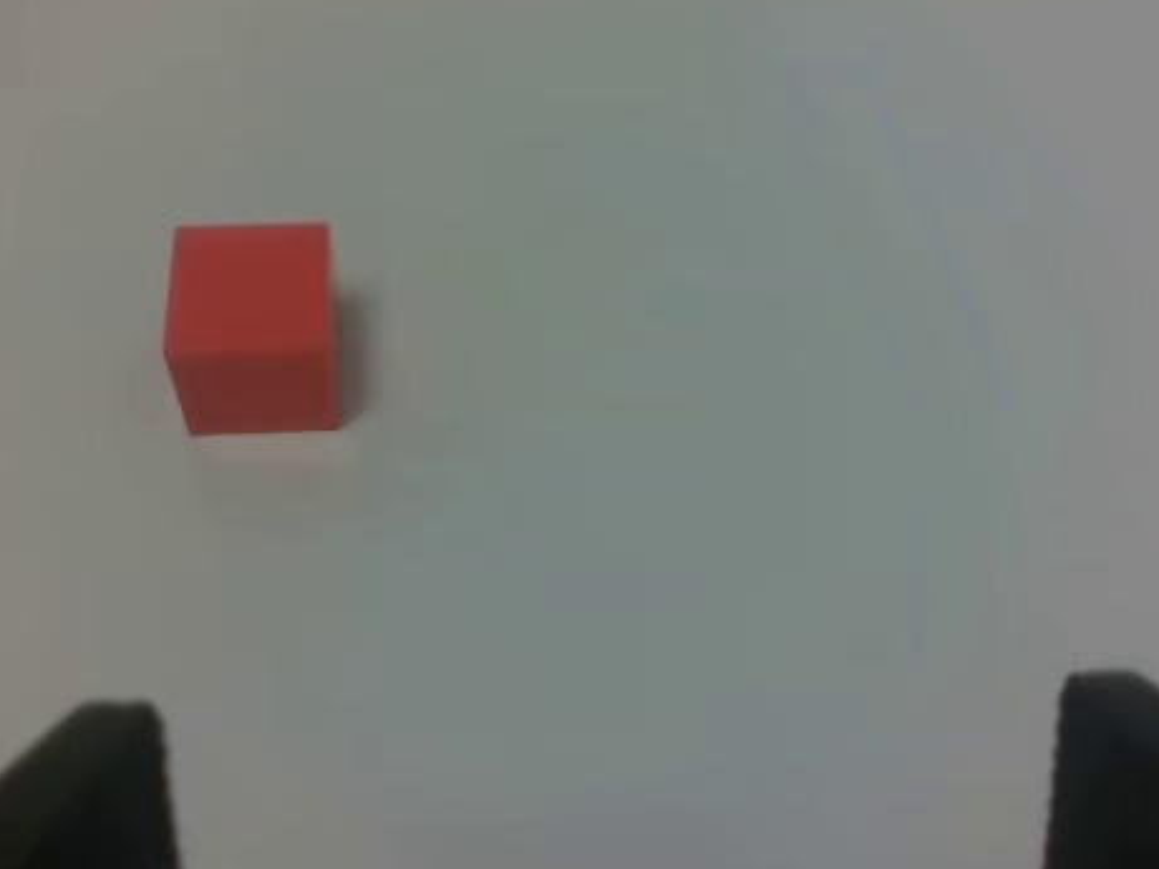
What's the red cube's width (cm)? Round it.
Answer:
4 centimeters
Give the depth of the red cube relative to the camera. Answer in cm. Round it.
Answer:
38 centimeters
